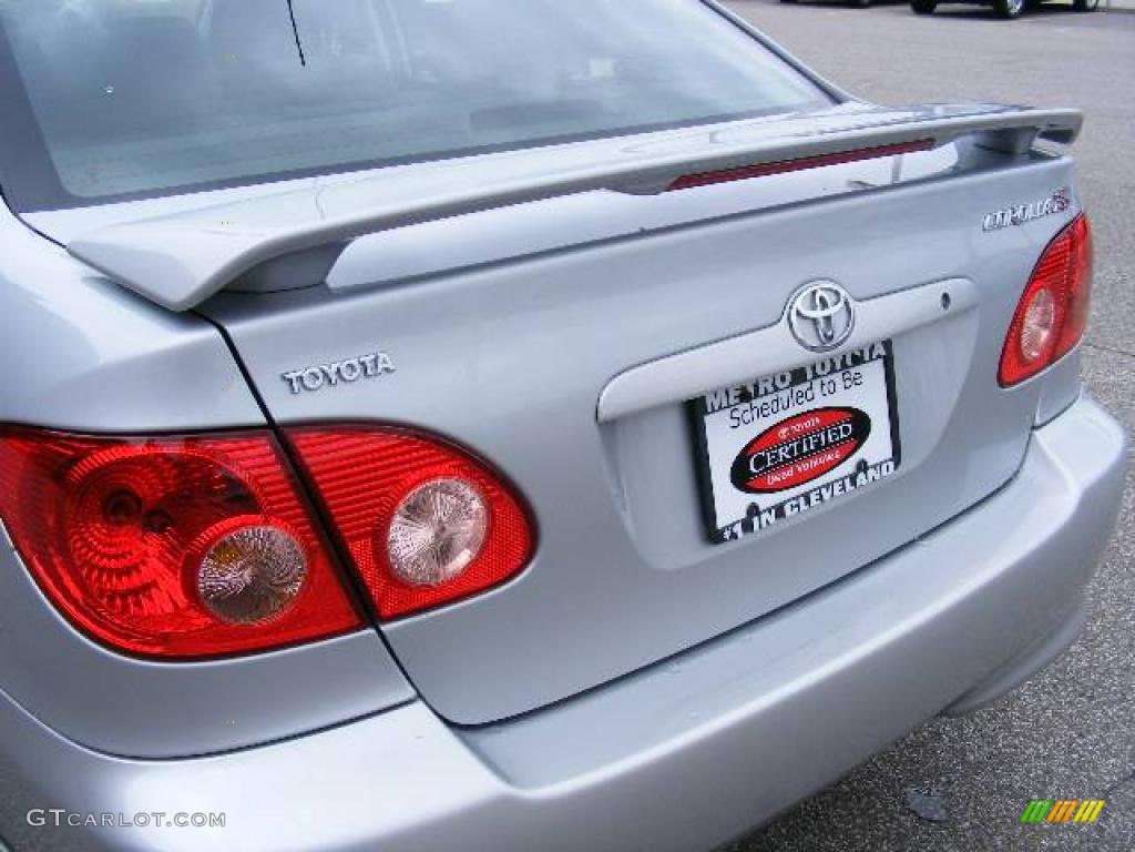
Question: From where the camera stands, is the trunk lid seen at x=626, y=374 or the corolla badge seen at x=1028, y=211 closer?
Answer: The trunk lid.

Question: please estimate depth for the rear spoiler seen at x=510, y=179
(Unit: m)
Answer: 2.199 meters.

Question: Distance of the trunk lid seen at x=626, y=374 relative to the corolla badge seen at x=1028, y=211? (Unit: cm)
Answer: 79.4 centimeters.

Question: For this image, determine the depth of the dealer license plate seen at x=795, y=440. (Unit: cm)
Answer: 238.8 centimeters.

